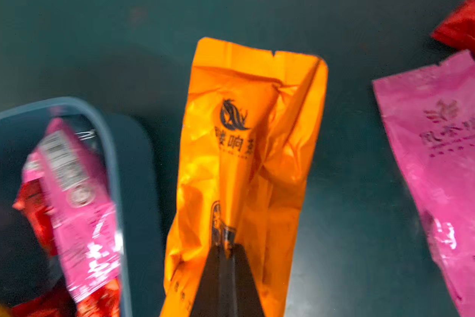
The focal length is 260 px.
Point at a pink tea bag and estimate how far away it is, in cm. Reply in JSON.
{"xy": [68, 169], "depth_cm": 19.1}
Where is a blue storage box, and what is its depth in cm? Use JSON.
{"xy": [13, 275], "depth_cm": 24.3}
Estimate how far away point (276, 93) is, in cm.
9.1
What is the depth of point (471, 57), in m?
0.15
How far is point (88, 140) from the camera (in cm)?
20.9
